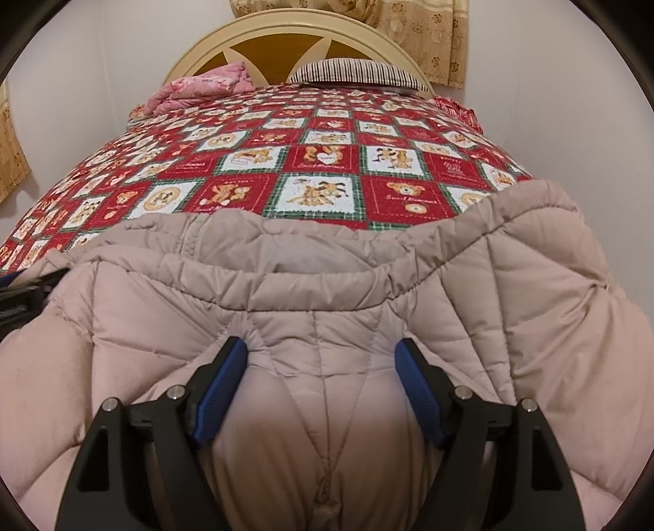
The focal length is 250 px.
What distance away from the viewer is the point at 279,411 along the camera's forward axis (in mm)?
82

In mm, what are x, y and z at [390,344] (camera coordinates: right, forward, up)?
(32, 109, -31)

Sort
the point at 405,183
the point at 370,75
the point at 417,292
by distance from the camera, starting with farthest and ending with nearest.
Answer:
the point at 370,75 → the point at 405,183 → the point at 417,292

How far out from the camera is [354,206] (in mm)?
216

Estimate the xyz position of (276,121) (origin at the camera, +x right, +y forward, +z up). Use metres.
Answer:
(-0.088, 0.421, 0.312)

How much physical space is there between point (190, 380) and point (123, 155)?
643 mm

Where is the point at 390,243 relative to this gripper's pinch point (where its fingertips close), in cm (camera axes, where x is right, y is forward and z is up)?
(3.6, 0.0, 5.5)

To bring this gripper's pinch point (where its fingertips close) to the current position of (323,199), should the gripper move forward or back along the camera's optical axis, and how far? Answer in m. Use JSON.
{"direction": "forward", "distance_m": 0.093}

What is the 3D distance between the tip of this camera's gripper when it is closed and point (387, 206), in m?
0.148

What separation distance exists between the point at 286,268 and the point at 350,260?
3.3 cm

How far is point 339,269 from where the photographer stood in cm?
12.7

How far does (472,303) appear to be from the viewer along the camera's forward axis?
0.317 ft

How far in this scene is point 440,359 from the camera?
0.318 feet

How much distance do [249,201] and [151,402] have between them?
19.8 cm

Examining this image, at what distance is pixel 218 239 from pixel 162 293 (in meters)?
0.044

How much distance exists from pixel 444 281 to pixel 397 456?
0.081m

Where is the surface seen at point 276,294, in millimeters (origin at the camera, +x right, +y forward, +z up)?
(-21, 118, -8)

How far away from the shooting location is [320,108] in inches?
20.16

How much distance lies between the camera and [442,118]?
56.6cm

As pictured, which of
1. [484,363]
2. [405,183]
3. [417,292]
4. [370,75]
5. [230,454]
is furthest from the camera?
[370,75]

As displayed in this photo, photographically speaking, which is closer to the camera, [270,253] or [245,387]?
[245,387]

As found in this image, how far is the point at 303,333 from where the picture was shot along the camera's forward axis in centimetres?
11.1

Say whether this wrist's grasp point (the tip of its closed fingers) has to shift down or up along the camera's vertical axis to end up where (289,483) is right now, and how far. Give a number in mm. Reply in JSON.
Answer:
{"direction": "down", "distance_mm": 33}

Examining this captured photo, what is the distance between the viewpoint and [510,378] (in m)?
0.075

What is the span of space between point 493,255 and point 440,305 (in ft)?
0.116

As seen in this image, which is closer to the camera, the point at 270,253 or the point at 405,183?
the point at 270,253
